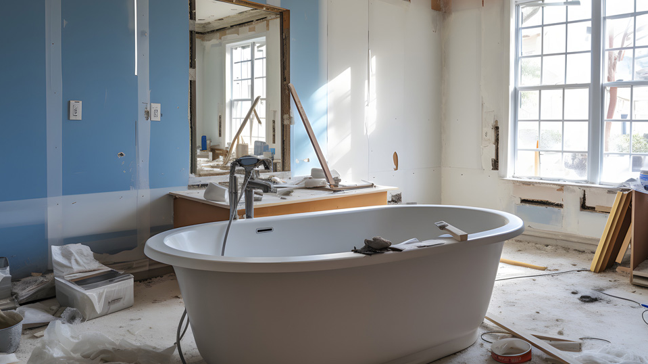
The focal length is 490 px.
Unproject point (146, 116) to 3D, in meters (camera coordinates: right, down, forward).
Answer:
(-1.15, -0.43, 3.29)

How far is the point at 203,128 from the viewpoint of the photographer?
11.6 ft

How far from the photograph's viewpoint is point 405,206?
3.01 meters

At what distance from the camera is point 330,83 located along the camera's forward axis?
13.9 ft

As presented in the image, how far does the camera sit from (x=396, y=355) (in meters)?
2.07

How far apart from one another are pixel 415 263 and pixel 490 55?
11.2 ft

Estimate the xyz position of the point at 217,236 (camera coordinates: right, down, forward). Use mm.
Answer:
(-497, 253, 2349)

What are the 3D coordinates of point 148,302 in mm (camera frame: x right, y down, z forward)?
(-1020, 697, 2963)

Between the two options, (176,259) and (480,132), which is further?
(480,132)

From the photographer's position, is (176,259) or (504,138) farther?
(504,138)

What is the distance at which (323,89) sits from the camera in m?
4.17

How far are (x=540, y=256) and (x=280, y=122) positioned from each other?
7.98 ft

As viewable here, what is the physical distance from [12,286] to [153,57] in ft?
5.16

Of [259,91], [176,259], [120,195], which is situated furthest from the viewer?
[259,91]

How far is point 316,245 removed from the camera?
9.04ft

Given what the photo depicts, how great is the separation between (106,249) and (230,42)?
1647mm

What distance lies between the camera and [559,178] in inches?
174

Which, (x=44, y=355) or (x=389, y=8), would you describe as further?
(x=389, y=8)

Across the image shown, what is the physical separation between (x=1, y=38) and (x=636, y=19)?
4.46m

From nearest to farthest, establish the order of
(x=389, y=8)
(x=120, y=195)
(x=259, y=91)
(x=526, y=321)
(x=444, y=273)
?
(x=444, y=273) → (x=526, y=321) → (x=120, y=195) → (x=259, y=91) → (x=389, y=8)

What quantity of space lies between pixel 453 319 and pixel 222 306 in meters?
1.04

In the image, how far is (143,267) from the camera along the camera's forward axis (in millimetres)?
3329

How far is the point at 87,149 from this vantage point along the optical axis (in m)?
3.08
